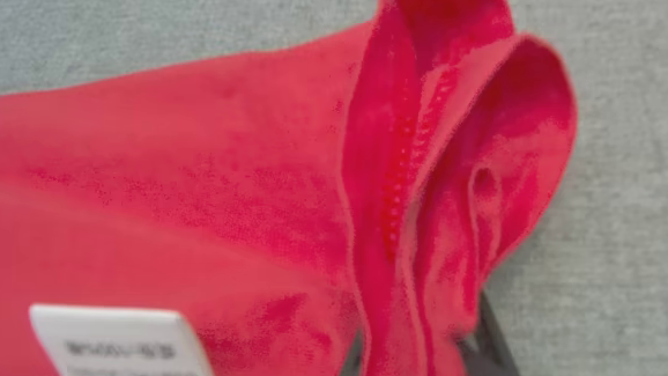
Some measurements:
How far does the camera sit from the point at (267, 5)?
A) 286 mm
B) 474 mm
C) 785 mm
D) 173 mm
D
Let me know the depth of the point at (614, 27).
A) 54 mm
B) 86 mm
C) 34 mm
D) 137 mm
D
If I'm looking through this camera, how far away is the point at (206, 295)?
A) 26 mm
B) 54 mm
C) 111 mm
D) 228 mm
C
